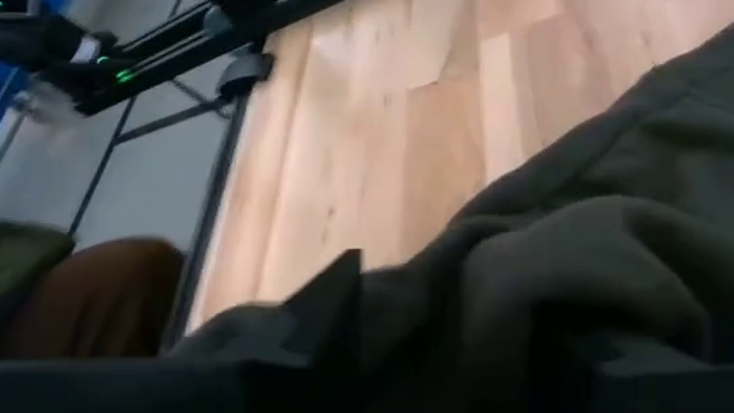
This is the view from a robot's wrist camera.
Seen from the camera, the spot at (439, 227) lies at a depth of 7.9 inches.
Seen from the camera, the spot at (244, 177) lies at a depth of 11.8 inches.
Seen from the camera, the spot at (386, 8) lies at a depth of 11.8 inches.
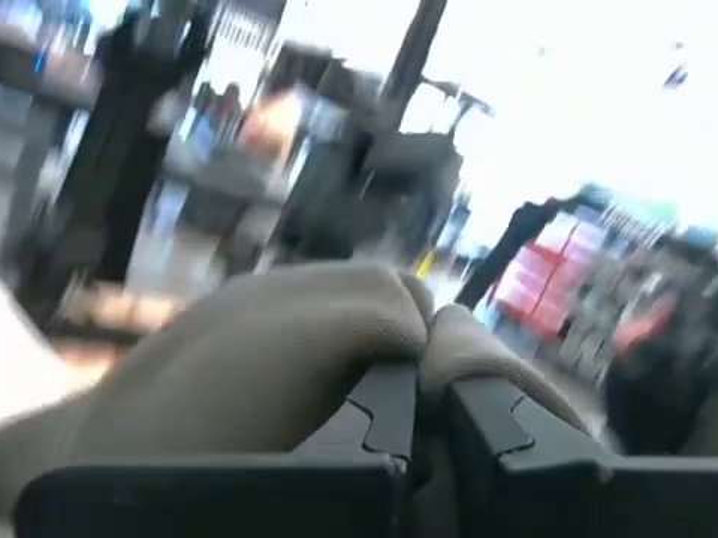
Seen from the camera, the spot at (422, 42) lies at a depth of 27.8 inches.
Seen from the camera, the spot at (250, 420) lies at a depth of 3.8 inches.
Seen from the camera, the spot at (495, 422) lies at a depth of 2.6 inches.
